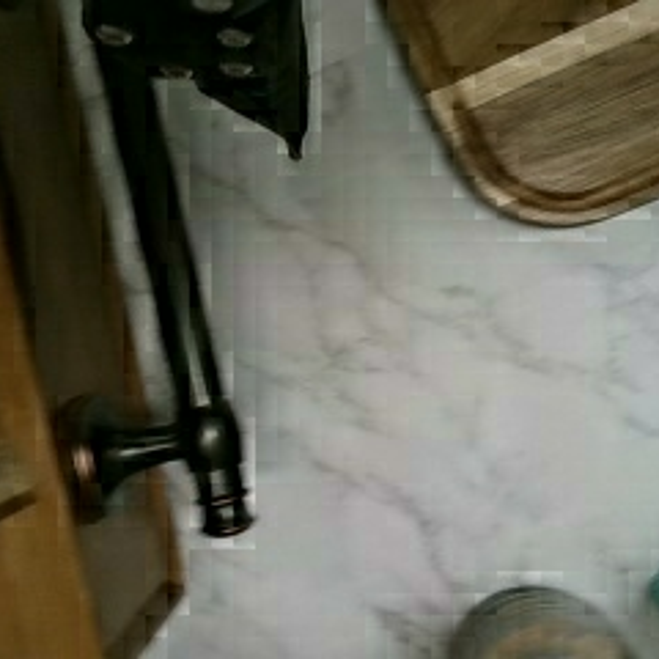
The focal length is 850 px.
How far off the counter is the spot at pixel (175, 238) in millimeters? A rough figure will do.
About 83 mm
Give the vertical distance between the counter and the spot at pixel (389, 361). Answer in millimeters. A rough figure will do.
About 0 mm
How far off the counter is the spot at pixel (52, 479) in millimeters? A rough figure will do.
About 130 mm
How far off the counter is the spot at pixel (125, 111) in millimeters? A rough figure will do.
About 86 mm
